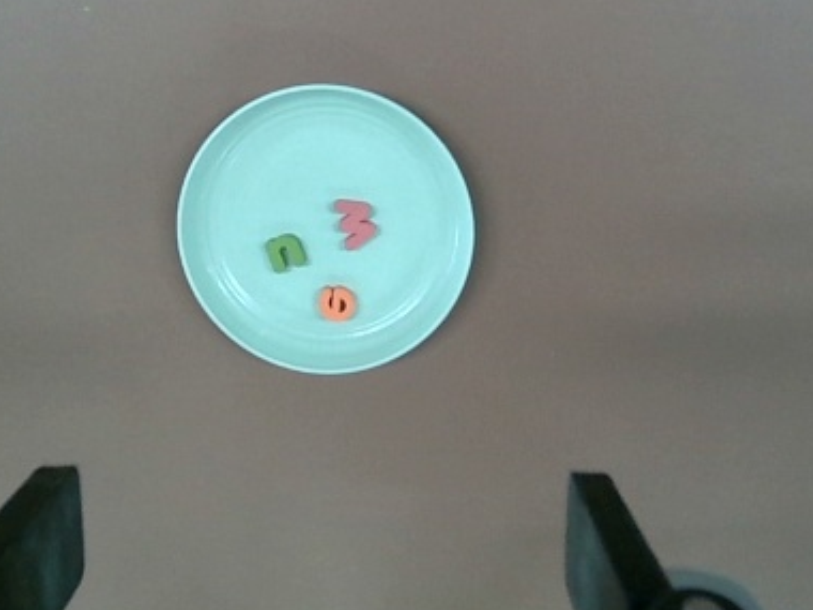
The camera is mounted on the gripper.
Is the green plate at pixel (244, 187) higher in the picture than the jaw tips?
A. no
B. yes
B.
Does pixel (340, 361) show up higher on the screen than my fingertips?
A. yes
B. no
A.
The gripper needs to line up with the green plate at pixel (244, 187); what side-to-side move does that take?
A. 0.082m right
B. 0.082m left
B.
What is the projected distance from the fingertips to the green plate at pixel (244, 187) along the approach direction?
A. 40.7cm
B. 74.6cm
A.
